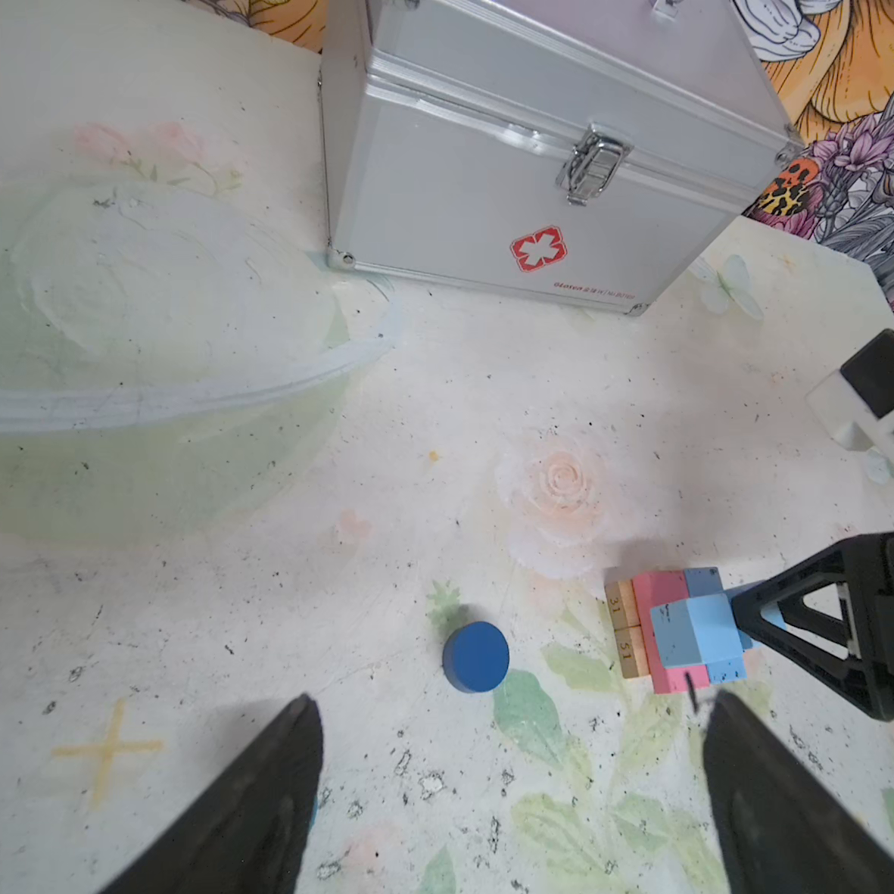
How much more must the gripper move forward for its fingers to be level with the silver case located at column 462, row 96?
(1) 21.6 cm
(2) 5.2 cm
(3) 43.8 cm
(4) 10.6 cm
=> 1
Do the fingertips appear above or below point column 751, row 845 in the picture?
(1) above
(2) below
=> 1
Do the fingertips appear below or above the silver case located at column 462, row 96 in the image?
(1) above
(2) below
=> 2
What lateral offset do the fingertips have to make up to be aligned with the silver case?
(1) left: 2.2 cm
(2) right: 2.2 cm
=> 1
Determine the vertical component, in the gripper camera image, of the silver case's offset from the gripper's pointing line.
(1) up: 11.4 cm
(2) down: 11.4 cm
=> 1
